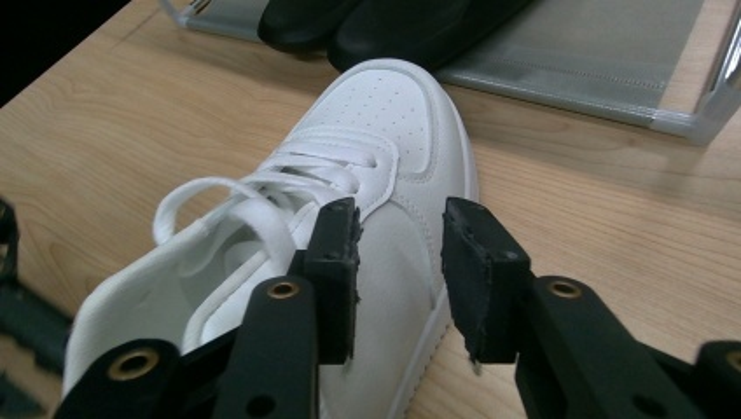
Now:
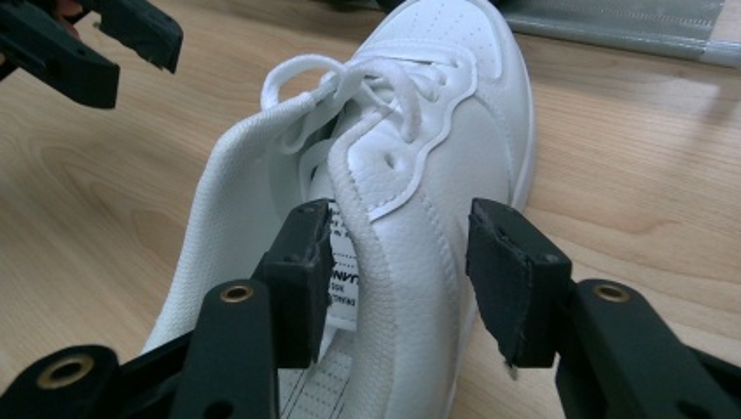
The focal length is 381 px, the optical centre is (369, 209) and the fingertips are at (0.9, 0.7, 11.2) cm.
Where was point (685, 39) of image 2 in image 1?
[634, 106]
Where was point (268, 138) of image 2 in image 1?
[155, 276]
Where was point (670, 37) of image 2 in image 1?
[619, 103]
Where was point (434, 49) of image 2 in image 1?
[356, 143]
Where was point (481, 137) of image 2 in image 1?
[397, 245]
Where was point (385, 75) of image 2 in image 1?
[292, 188]
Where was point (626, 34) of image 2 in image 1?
[577, 97]
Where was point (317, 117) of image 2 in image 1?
[224, 230]
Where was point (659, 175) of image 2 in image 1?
[603, 258]
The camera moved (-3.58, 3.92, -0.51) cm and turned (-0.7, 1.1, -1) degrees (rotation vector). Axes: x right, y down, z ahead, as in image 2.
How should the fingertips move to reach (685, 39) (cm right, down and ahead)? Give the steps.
Same point in image 1: (634, 106)
Lens distortion: small
With the camera's turn undone = (634, 106) rotated by (0.7, -1.1, 1) degrees = (626, 107)
Parallax in y = 107 - 39 = 68 px
Pixels from centre = 107 - 209 = -102 px
Depth = (focal length × move down - pixels from centre × move ahead) / parallax = (381 × 3.92 - (-102) × (-0.51)) / 68 = (1493.52 - 52.02) / 68 = 1441.5 / 68 = 21.2 cm
Right of the camera ≈ 17.8 cm
Down from the camera ≈ -9.6 cm
Offset = (right, down, depth) - fingertips = (17.8, -9.6, 21.2) - (0.9, 0.7, 11.2) = (16.9, -10.3, 10.0) cm
Is that point where the fingertips would close? no
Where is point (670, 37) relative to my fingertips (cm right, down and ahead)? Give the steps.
Same point in image 1: (619, 103)
Lens distortion: small
With the camera's turn undone = (619, 103) rotated by (0.7, -1.1, 1) degrees = (611, 104)
Parallax in y = 104 - 37 = 67 px
Pixels from centre = 104 - 209 = -105 px
Depth = (focal length × move down - pixels from centre × move ahead) / parallax = (381 × 3.92 - (-105) × (-0.51)) / 67 = (1493.52 - 53.55) / 67 = 1439.97 / 67 = 21.5 cm
Right of the camera = (x - centre x) × depth / focal length = (670 - 369) × 21.5 / 381 = 17.0 cm
Down from the camera = (y - centre y) × depth / focal length = (37 - 209) × 21.5 / 381 = -9.7 cm
Offset = (right, down, depth) - fingertips = (17.0, -9.7, 21.5) - (0.9, 0.7, 11.2) = (16.1, -10.4, 10.3) cm
Is that point where the fingertips would close? no
